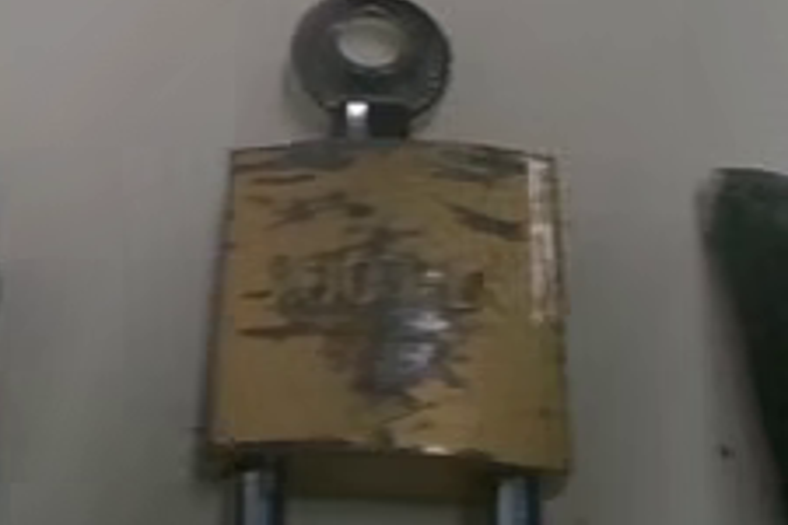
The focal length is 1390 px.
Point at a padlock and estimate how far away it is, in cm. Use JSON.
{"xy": [386, 334], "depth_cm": 9.1}
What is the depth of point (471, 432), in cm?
8.7
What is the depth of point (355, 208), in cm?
9.6
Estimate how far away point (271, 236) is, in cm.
9.6
